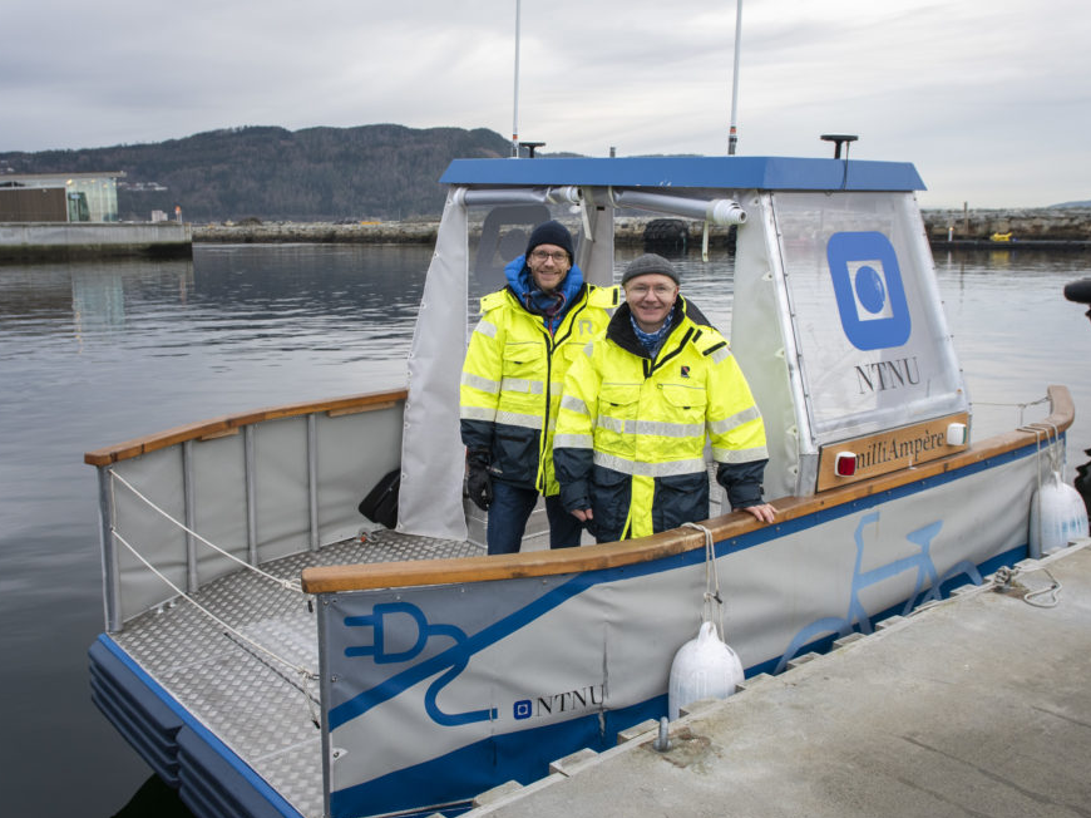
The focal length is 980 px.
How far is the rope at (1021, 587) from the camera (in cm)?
475.8
